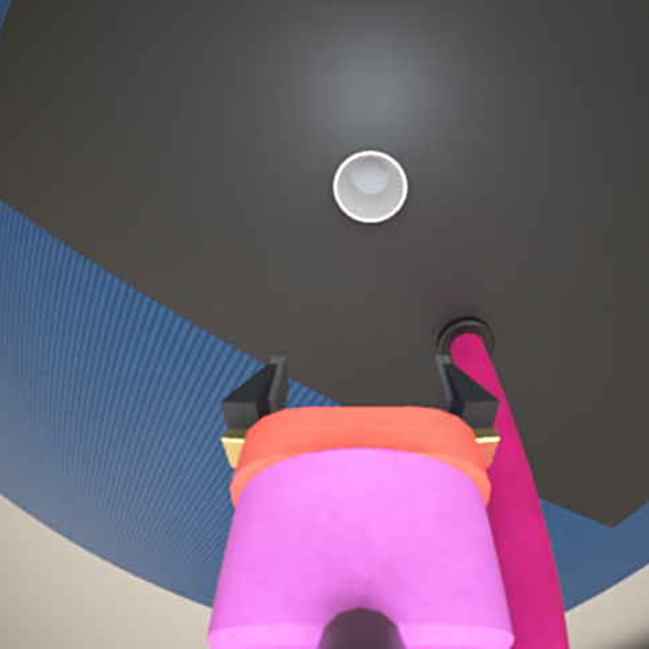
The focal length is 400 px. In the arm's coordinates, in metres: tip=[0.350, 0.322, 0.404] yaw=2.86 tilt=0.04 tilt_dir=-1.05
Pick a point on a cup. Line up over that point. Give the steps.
Cup: at (369, 187)
Where the gripper would land: (367, 203)
Offset right in the image ≈ 0.002 m
Offset up in the image ≈ 0.014 m
Image right, in the arm's axes = (cos(yaw), sin(yaw)) = (cos(2.86), sin(2.86)) = (-0.961, 0.278)
Image up, in the arm's axes = (-sin(yaw), cos(yaw)) = (-0.278, -0.961)
Move = offset right × image right + offset up × image up = 0.002 × (-0.961, 0.278) + 0.014 × (-0.278, -0.961) = (-0.006, -0.013) m
New position = tip + move = (0.350, 0.322) + (-0.006, -0.013) = (0.344, 0.309) m
Length of the move = √((-0.006)² + (-0.013)²) = 0.014 m
Lined up to begin with (within 0.02 m)? 0.014 < 0.02, so yes
